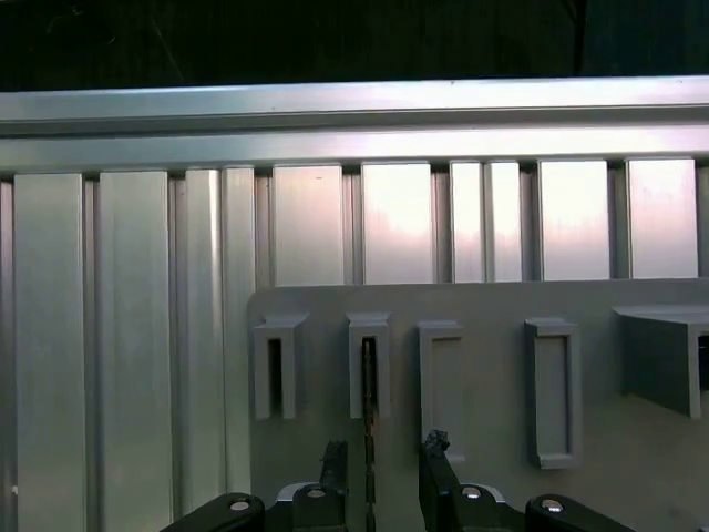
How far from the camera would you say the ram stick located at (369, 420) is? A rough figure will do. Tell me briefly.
Along the camera's viewing axis, the ram stick located at (369, 420) is 7in out.
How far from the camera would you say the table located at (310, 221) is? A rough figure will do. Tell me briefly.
Along the camera's viewing axis, the table located at (310, 221) is 8in out.
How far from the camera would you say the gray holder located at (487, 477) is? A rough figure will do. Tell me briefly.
Along the camera's viewing axis, the gray holder located at (487, 477) is 7in out.
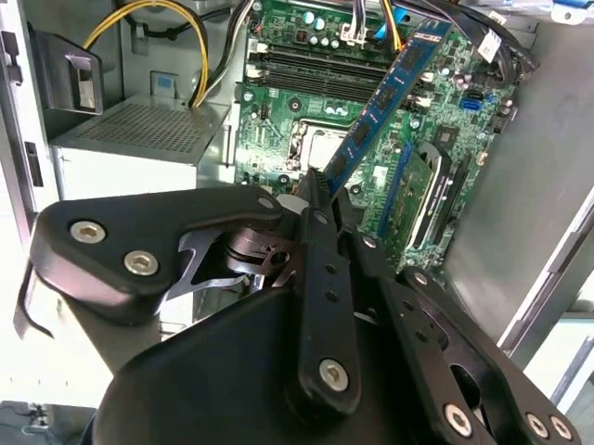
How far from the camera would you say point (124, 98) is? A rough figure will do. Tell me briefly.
Along the camera's viewing axis, point (124, 98) is 13in out.
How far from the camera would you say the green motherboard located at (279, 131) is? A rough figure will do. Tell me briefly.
Along the camera's viewing axis, the green motherboard located at (279, 131) is 14in out.
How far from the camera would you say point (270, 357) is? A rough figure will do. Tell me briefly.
Along the camera's viewing axis, point (270, 357) is 3in out.
